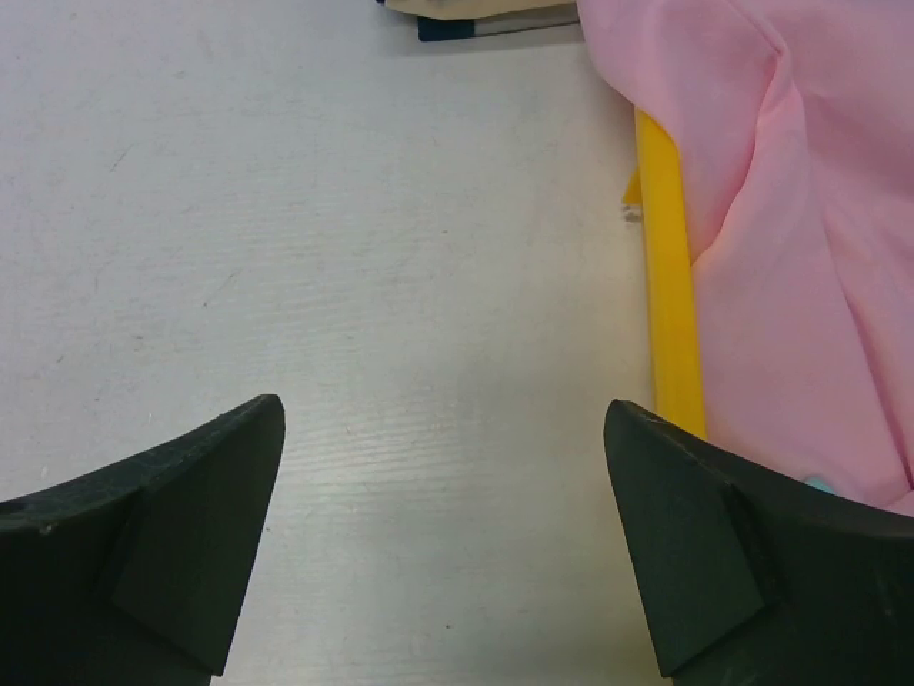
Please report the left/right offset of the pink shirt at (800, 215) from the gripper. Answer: 14.1 centimetres to the right.
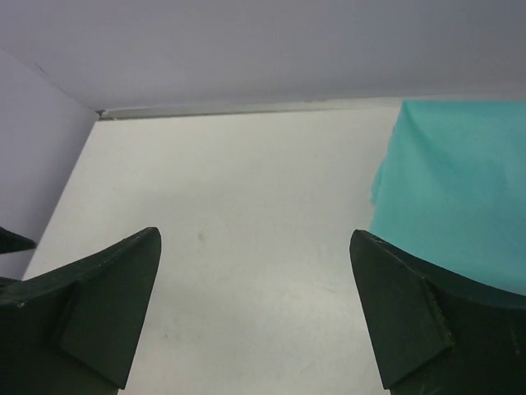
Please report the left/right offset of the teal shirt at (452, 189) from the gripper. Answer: 20.8 centimetres to the right.
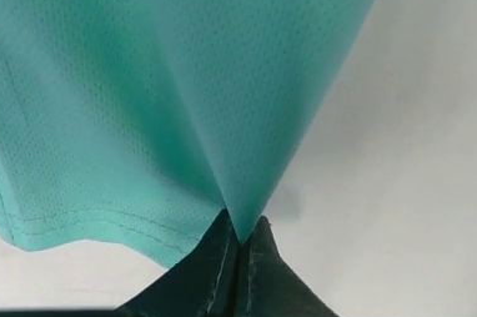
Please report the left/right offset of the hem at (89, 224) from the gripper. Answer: 5.7 centimetres to the left.
